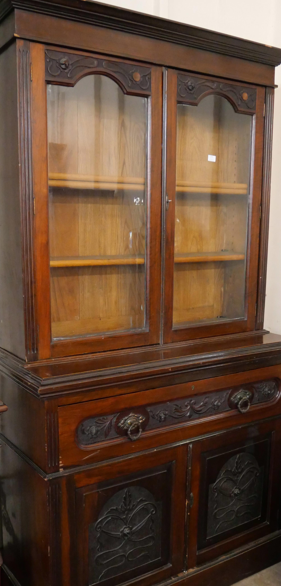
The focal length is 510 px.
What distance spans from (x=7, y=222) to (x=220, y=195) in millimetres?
780

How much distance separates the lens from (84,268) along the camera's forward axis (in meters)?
1.65

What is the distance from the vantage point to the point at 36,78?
1396mm

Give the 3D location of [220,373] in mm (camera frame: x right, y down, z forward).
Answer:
(268, 271, 1714)

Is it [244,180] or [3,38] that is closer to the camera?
[3,38]

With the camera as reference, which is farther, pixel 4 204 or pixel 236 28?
pixel 236 28

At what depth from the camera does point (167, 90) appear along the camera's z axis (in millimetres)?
1627

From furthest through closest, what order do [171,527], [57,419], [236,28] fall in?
1. [236,28]
2. [171,527]
3. [57,419]

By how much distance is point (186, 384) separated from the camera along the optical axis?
163cm

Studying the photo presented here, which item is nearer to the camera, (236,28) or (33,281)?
(33,281)

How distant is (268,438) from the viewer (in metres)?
1.92

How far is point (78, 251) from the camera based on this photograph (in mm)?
1630

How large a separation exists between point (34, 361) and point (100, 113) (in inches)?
30.3

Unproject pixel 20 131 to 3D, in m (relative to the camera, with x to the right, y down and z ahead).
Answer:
(-0.32, -0.43, 1.40)

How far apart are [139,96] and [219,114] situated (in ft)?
1.16

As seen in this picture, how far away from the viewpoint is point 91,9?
1.42 m

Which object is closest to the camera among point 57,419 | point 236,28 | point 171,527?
point 57,419

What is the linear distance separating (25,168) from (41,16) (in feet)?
1.28

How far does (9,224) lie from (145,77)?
0.60 meters

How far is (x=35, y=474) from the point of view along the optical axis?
4.77 ft

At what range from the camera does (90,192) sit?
1.62 meters

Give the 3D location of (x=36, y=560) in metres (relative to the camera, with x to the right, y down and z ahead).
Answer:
(-0.31, 0.80, 1.50)

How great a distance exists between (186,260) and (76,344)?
52cm
